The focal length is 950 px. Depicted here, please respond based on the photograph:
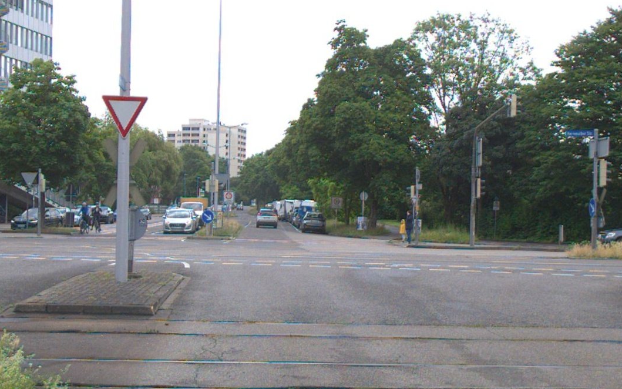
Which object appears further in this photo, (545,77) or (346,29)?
(346,29)

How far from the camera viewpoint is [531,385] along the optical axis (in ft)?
28.3

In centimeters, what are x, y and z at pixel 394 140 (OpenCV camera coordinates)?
(567, -348, 6514)

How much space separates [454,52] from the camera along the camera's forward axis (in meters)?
68.7

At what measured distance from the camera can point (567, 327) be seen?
44.1ft

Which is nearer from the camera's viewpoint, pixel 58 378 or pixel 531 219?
pixel 58 378

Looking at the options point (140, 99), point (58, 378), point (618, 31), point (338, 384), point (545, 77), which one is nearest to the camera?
point (58, 378)

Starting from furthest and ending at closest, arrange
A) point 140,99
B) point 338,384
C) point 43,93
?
1. point 43,93
2. point 140,99
3. point 338,384

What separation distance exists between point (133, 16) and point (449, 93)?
53.2 meters

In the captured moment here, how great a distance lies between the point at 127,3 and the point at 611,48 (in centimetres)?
4764

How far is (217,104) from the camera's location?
173 feet

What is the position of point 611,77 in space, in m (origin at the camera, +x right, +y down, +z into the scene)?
(16.60, -6.15, 53.71)

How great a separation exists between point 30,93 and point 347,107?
73.6ft

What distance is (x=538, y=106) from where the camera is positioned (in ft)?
192

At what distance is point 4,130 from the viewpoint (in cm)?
4968

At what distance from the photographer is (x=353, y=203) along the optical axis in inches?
3075

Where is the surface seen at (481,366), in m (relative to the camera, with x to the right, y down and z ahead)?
(1.73, 1.67, 9.76)

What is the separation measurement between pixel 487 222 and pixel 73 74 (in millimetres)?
29197

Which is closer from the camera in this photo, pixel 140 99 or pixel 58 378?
pixel 58 378

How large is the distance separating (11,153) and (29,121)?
2121mm

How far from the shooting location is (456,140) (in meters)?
61.3

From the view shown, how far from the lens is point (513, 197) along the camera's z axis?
67005 mm

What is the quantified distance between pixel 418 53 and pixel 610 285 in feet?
163
